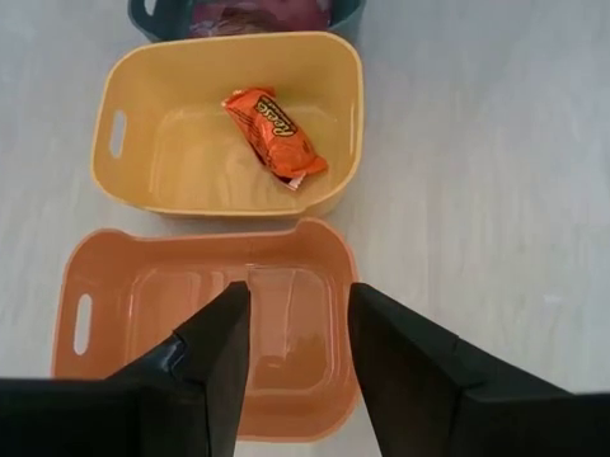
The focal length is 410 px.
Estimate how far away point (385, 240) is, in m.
0.254
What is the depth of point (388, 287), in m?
0.246
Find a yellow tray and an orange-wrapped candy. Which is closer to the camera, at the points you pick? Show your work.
Yellow tray: at (184, 170), depth ≈ 28.9 cm
Orange-wrapped candy: at (277, 139), depth ≈ 26.0 cm
Depths: 26.0 < 28.9
Closer: orange-wrapped candy
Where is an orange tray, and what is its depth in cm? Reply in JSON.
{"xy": [150, 279], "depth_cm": 26.8}
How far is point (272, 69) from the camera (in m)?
0.259
